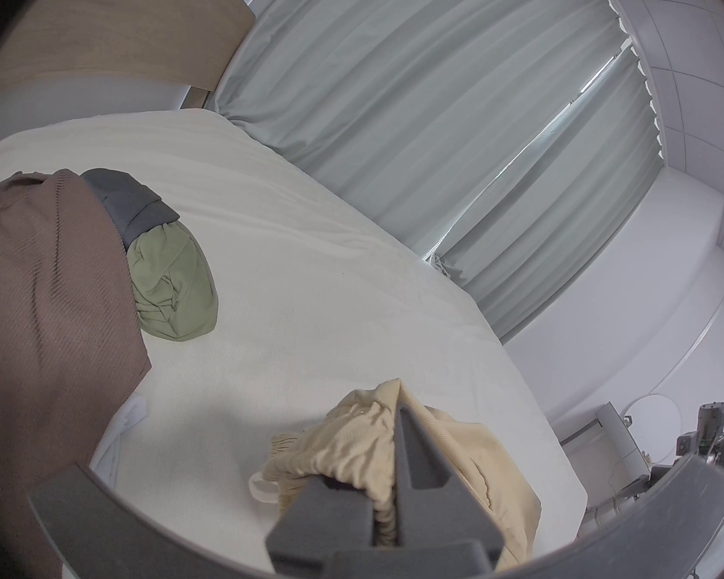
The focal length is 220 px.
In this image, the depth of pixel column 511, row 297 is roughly 62.2 in.
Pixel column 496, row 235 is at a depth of 49.0 in.
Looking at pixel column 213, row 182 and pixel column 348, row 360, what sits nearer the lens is pixel column 348, row 360.
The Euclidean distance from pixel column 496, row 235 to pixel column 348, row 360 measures 53.0 in.
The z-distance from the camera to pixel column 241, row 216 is 15.3 in.
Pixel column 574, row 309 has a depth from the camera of 57.5 in.
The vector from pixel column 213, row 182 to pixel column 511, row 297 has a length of 76.9 in.
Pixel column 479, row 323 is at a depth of 44.4 in.
